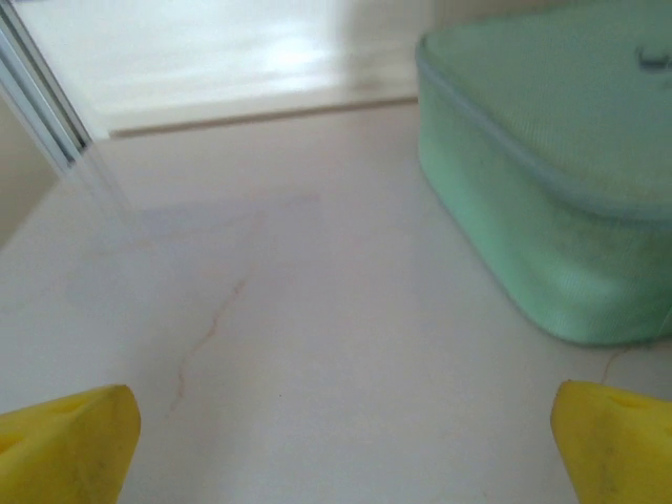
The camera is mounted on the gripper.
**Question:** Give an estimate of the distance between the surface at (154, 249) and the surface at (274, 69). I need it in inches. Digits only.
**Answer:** 9.5

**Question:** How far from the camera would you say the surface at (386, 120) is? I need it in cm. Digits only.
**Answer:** 41.0

